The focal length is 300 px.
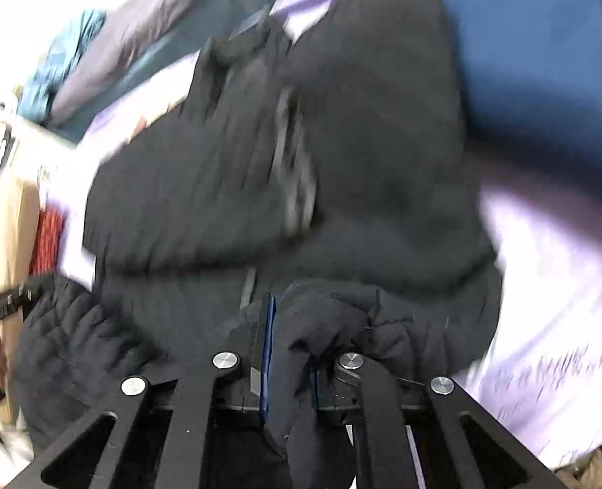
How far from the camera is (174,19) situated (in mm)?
662

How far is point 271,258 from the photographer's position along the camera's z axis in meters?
0.256

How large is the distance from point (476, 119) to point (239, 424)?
23.2 cm

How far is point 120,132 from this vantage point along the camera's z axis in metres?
0.510

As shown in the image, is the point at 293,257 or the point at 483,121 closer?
the point at 483,121

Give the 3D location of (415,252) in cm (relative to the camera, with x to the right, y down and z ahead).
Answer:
(8.0, 0.6, 19.9)

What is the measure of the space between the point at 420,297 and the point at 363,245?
0.057 metres

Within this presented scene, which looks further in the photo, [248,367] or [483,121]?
[483,121]

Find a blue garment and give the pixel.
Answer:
[553,57]

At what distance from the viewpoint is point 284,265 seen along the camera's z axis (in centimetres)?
25.1

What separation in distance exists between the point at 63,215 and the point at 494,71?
2.543 feet

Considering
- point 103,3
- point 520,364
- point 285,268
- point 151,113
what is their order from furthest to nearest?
1. point 103,3
2. point 151,113
3. point 285,268
4. point 520,364

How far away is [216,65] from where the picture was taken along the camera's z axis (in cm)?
34.7

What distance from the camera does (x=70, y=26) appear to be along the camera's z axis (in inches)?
37.90

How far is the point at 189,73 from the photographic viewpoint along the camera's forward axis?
0.452m

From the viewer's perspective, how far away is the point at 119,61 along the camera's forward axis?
807 millimetres

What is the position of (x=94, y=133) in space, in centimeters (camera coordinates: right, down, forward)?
(-51.5, -27.2, 58.2)

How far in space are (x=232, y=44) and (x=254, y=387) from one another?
1.461 ft
